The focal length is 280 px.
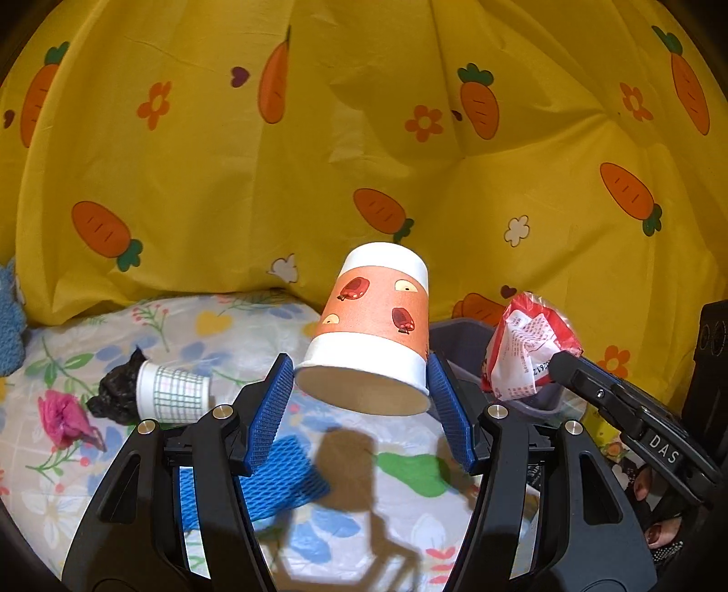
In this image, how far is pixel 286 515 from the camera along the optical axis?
17.7 centimetres

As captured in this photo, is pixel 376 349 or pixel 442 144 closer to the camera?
pixel 376 349

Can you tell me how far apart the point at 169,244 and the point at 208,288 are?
0.352 ft

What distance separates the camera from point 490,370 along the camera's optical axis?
0.606ft

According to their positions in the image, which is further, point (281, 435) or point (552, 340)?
point (281, 435)

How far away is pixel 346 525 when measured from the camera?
0.18 meters

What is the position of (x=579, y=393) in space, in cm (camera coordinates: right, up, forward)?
(12.4, -5.9, 11.2)

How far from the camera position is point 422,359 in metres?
0.11

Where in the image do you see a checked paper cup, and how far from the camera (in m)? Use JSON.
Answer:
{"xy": [173, 396], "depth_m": 0.214}

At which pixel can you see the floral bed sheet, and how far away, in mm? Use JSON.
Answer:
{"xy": [227, 318], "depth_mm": 414}

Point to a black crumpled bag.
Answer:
(116, 396)

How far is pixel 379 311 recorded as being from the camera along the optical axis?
4.65 inches

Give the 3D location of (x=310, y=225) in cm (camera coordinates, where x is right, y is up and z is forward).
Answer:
(-9.2, 12.1, 50.3)

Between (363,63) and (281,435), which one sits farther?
(363,63)

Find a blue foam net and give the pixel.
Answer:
[282, 477]

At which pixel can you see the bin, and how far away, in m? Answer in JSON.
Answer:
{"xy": [460, 329], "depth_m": 0.497}

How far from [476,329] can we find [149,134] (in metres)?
0.68

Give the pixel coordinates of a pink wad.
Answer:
[63,417]

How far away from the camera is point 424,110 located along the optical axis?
18.28 inches

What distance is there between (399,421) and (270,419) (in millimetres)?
270

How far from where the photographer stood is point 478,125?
1.565ft

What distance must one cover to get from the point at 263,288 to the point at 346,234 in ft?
0.67

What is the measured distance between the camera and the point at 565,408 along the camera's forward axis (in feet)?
1.26
